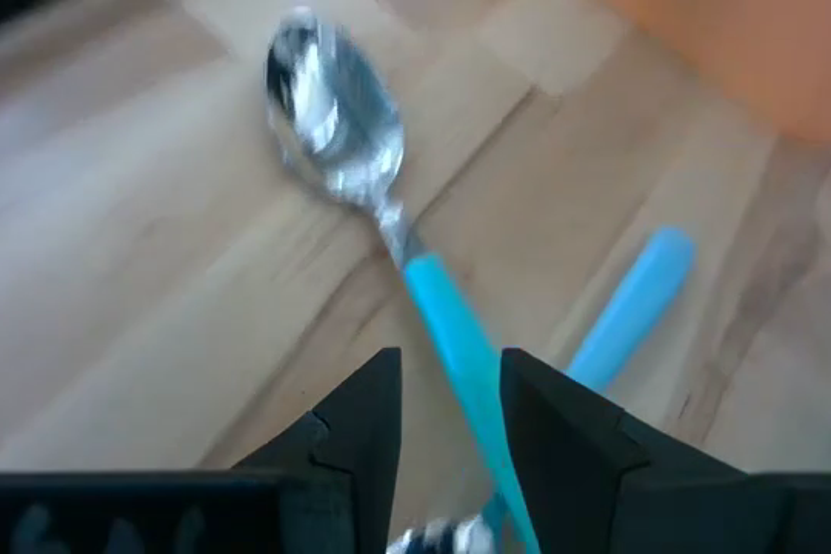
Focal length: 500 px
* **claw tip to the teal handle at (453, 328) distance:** 3.0 centimetres.
